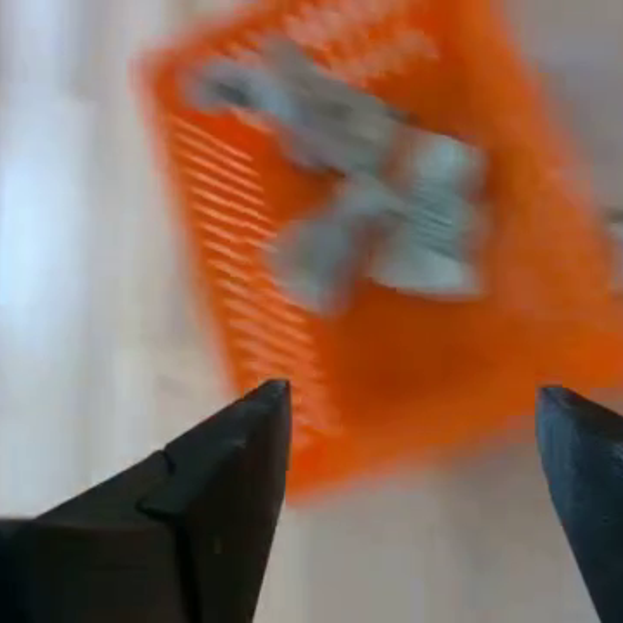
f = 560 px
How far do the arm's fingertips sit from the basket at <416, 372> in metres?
0.096m
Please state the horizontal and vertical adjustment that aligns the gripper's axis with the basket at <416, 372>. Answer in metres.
right by 0.005m, down by 0.034m
